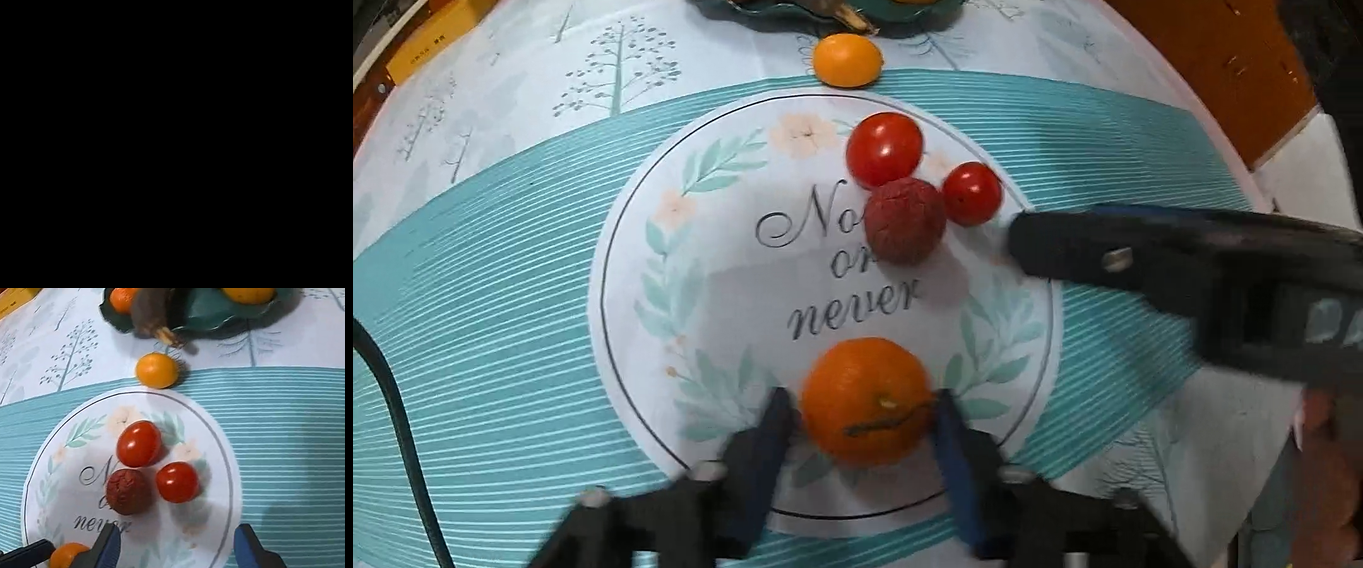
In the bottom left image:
- Which is farther out, point (x=312, y=566) or the tomatoes at (x=138, y=443)? Reply in plain English.
- Of point (x=312, y=566) and the tomatoes at (x=138, y=443), the one farther from the camera is the tomatoes at (x=138, y=443).
- What's the camera's distance to point (x=120, y=370) (centimeters)? Reply in plain English.
- The camera sees point (x=120, y=370) at a depth of 24.8 centimetres.
- What's the distance between point (x=25, y=319) and the tomatoes at (x=138, y=443) (centimeters)? Reply in plain English.
- A straight line from point (x=25, y=319) to the tomatoes at (x=138, y=443) would be 46.2 centimetres long.
- Give the depth of point (x=126, y=318) relative to the camera. Report lengths in centimeters. Reply in plain English.
- The depth of point (x=126, y=318) is 26.3 centimetres.
- Guess how far point (x=15, y=442) is from the lens. Report lengths in centimeters. Reply in plain English.
- The camera sees point (x=15, y=442) at a depth of 25.4 centimetres.
